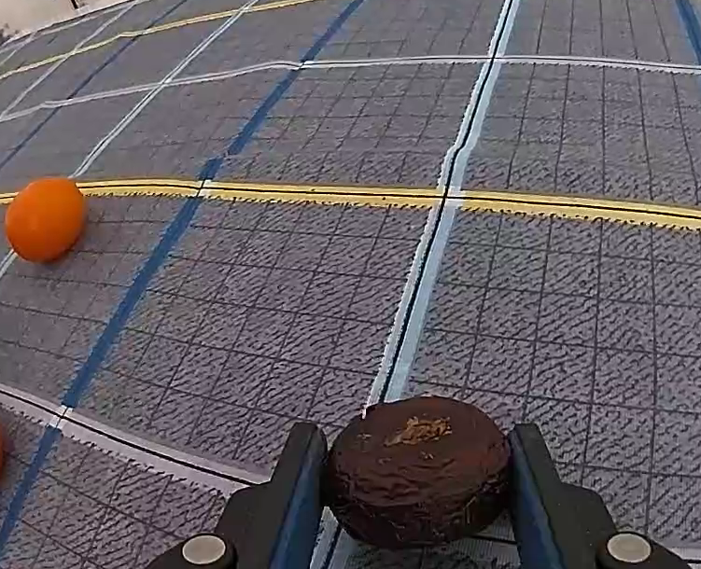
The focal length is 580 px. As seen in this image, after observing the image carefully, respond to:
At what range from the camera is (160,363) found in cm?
17.6

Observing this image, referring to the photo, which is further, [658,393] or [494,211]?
[494,211]

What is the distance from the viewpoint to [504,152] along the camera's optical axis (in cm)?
20.3

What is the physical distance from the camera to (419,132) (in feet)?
0.737

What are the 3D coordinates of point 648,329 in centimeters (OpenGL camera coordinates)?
(7.9, -1.2, -13.9)

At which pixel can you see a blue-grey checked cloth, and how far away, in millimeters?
(606, 220), 168 millimeters

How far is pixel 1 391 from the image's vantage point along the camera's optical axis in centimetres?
18.8

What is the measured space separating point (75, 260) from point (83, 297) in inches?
1.10

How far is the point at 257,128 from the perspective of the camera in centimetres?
26.0

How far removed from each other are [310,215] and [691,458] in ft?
0.481

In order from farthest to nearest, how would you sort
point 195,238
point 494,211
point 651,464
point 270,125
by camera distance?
point 270,125, point 195,238, point 494,211, point 651,464

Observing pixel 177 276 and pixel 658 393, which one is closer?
pixel 658 393

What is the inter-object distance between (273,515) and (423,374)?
0.243 ft

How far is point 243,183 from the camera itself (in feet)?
0.756

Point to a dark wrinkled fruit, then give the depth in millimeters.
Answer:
(419, 469), 101 millimeters

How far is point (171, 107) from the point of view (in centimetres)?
30.7

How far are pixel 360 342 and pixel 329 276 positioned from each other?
0.097ft

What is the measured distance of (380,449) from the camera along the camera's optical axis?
106 mm

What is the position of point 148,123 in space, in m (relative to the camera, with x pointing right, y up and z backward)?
(-0.114, 0.089, -0.300)
